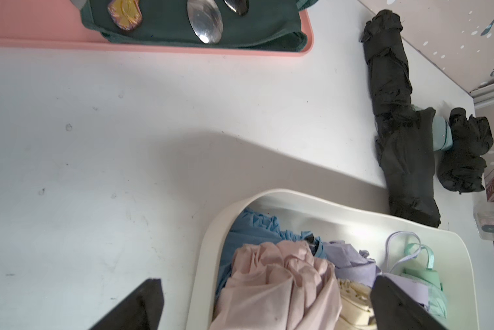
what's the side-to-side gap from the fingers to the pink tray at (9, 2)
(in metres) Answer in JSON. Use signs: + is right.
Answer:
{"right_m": -0.194}
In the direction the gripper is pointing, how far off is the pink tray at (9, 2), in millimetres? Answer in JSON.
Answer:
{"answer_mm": 135}
